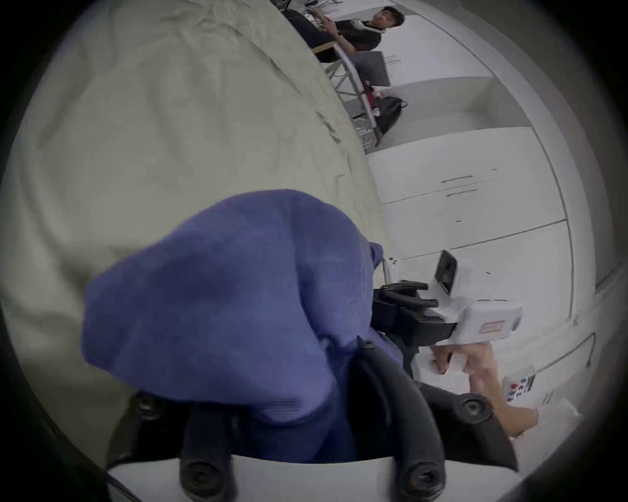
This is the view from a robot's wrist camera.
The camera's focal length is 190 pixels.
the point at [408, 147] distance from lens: 124.3 centimetres
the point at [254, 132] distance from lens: 10.1 centimetres
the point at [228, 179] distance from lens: 7.8 centimetres
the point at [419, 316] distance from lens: 15.0 centimetres
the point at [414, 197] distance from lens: 125.5 centimetres
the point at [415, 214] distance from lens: 126.0 centimetres
